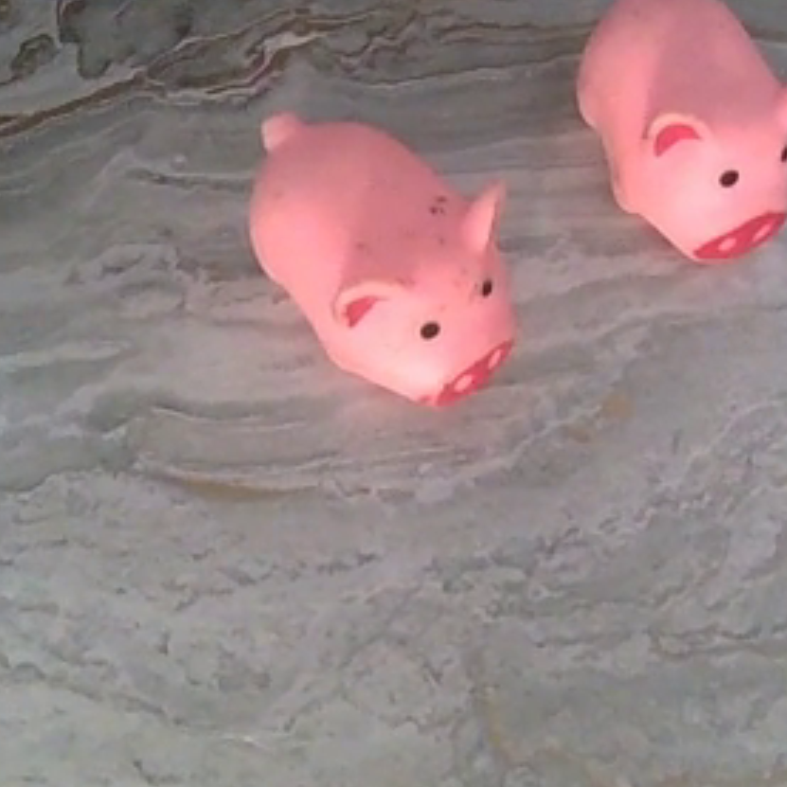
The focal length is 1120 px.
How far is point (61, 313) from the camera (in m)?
0.183
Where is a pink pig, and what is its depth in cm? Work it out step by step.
Pixel: (688, 112)
Edge pixels: (646, 216), (738, 24)
Size in pixels = √((738 − 646)² + (216 − 24)²) = 213 px
Physical size ≈ 3.5 cm
Distance = focal length × physical size / size in pixels = 1120 × 3.5 / 213 = 18.4 cm
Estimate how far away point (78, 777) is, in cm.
15.7
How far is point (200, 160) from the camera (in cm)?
19.6
